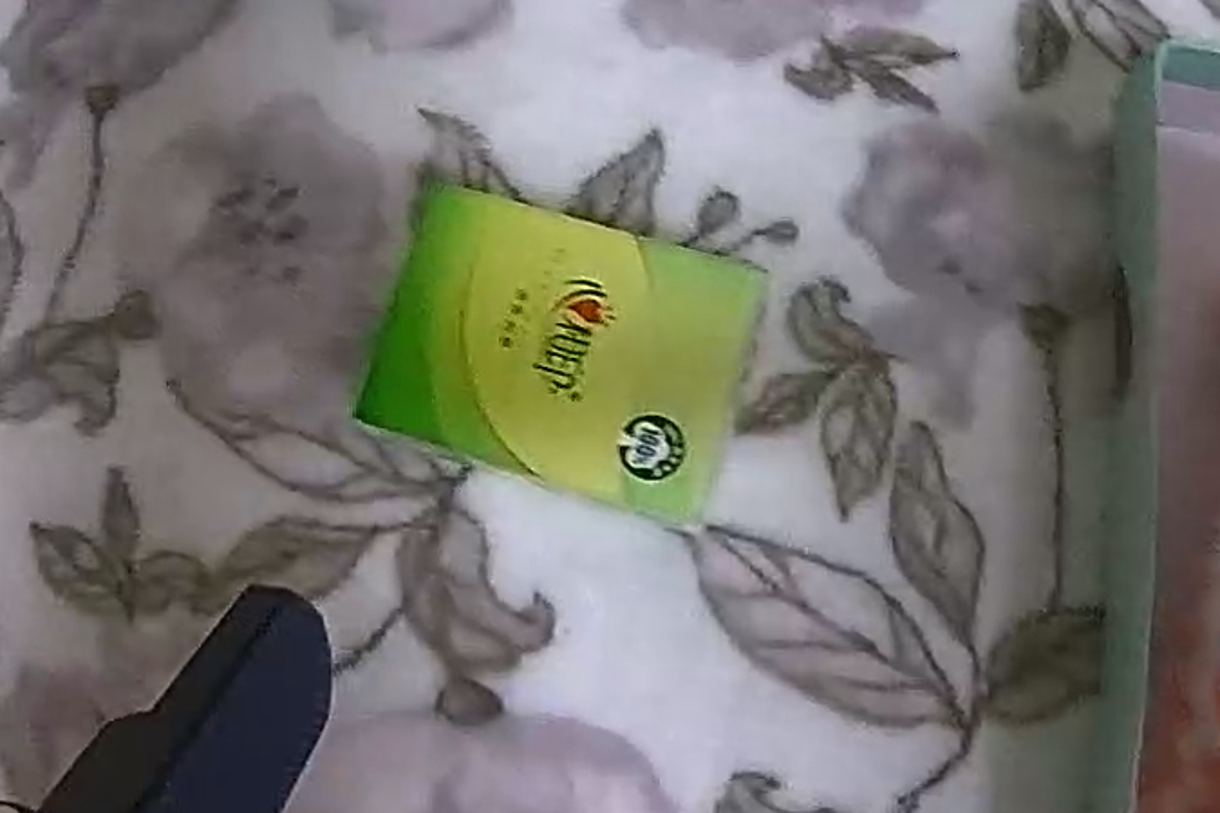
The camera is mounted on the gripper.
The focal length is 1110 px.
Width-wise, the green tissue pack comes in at 6 centimeters.
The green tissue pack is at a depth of 18 centimeters.
